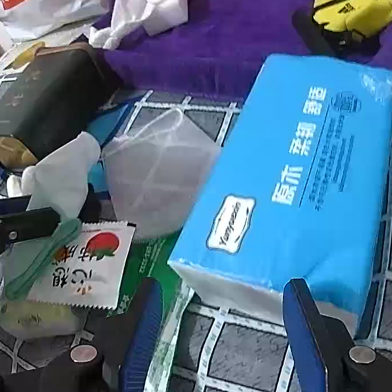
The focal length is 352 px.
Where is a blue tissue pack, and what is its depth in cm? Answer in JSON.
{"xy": [295, 180], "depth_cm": 15.7}
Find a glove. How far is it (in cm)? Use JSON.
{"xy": [64, 169], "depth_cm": 21.4}
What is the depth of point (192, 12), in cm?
38.7
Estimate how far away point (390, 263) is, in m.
0.18
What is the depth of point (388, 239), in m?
0.19
